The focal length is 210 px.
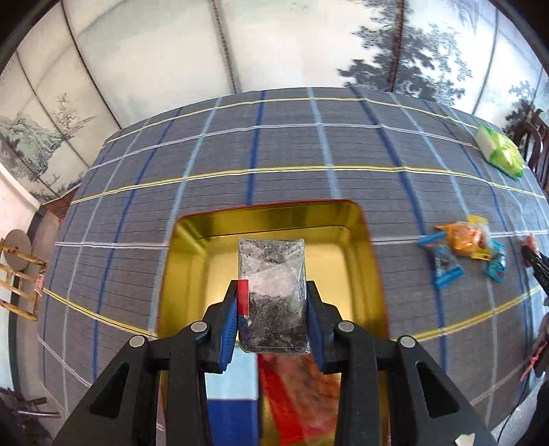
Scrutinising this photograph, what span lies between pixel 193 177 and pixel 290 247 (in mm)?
233

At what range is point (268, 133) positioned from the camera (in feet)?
1.040

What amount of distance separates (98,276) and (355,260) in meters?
0.341

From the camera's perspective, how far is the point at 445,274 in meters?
0.168

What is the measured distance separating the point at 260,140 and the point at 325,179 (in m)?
0.129

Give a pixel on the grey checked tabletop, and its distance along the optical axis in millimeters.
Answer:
[292, 144], 297 millimeters

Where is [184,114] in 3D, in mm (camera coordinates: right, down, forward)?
(-208, -279, 406)

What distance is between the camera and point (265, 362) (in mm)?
146

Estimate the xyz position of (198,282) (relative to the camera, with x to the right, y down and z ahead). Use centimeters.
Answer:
(-7.9, 5.2, 20.9)

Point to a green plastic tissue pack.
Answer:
(501, 151)

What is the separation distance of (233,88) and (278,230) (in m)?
0.566

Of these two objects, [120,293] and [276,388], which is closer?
[276,388]

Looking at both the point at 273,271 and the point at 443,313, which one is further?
the point at 443,313

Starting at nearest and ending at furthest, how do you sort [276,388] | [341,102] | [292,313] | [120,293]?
[292,313]
[276,388]
[120,293]
[341,102]

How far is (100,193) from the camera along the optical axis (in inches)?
12.51

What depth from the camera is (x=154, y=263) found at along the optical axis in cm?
22.7

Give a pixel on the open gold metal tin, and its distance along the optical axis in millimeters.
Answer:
[192, 240], 214 millimeters

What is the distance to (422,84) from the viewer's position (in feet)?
1.419

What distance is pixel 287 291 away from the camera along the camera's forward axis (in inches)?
4.01

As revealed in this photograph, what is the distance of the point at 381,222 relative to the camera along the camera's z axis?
8.63 inches
